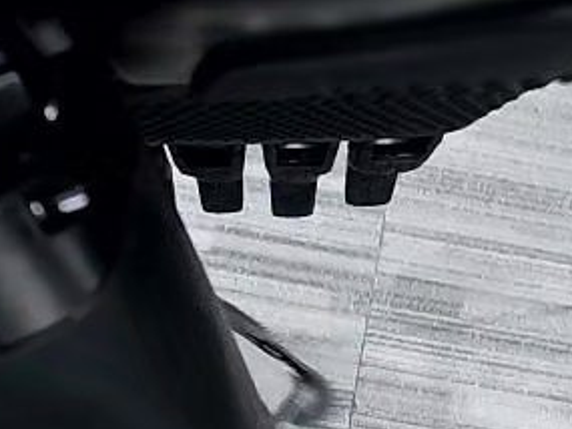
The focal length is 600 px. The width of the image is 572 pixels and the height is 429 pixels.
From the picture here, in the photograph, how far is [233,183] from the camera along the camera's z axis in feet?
0.481

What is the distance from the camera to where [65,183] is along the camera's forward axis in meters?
0.061

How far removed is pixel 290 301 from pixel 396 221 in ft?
0.495

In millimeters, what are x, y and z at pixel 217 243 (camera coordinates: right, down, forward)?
(-76, 33, 675)

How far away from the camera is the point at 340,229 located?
2.257 ft

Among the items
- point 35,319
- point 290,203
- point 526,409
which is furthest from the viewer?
point 526,409

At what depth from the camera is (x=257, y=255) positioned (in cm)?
67.3

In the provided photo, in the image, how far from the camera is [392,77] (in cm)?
7.2

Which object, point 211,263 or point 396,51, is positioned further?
point 211,263

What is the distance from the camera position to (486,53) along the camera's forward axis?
68mm

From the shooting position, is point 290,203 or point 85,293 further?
point 290,203

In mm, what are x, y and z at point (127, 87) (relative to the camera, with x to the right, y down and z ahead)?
(-18, -14, 71)

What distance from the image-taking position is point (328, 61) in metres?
0.068

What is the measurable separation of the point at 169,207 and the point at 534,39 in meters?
0.042

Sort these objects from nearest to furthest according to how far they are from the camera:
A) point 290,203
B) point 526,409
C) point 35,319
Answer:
point 35,319 → point 290,203 → point 526,409

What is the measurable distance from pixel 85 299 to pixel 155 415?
0.017 meters

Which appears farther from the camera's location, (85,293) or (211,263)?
(211,263)

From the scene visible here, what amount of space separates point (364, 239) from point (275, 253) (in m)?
0.100

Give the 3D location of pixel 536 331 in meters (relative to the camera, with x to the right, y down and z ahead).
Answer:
(0.274, 0.129, 0.665)

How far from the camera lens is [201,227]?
0.681 metres

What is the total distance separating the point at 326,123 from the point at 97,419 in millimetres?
49

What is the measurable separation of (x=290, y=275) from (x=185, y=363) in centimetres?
60.1

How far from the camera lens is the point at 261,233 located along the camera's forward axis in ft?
2.235
